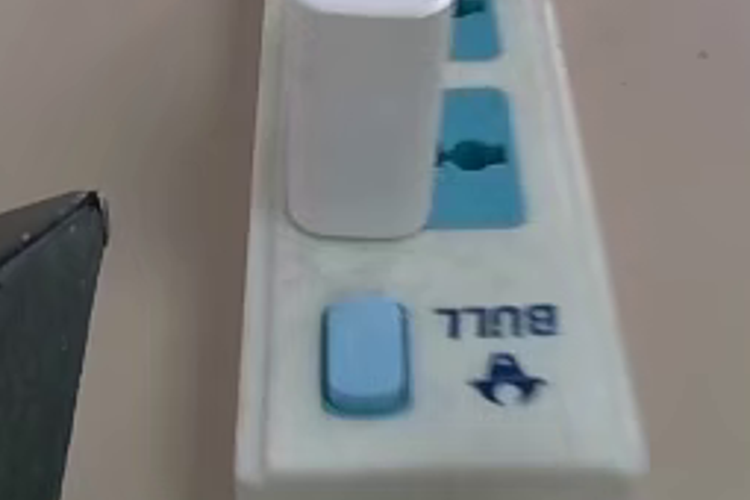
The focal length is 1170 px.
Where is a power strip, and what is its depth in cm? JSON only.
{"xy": [442, 430], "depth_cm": 16.1}
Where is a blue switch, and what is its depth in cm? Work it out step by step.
Location: (363, 327)
Edges: (322, 355), (407, 355)
Size in the image = 407 - 322 = 85 px
True size ≈ 1.2 cm
Depth = focal length · true size / size in the image = 1170 · 1.2 / 85 = 16.5 cm
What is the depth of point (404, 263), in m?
0.180
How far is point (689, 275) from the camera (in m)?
0.225
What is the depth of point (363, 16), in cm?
15.1
